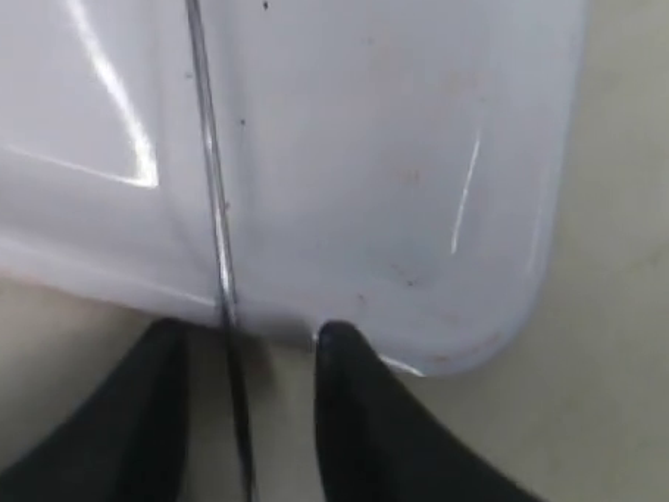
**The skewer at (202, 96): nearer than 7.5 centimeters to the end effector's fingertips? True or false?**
True

